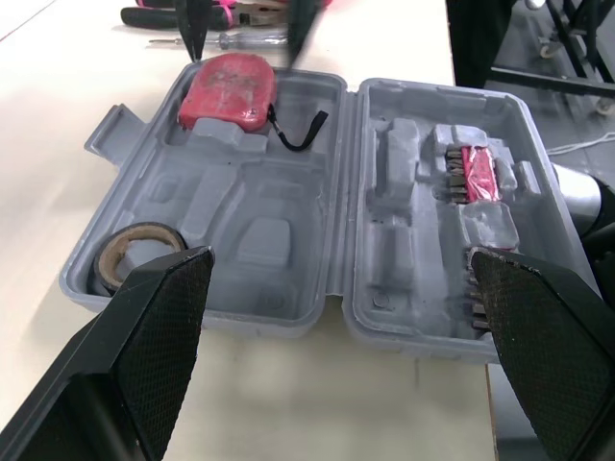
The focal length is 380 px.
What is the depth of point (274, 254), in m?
0.19
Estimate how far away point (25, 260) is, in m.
0.19
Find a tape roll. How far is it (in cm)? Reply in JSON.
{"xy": [130, 254], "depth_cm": 18.5}
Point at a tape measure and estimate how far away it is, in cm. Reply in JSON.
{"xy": [228, 88], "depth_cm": 25.3}
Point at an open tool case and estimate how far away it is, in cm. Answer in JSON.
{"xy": [269, 230], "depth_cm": 20.3}
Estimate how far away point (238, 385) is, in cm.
15.9
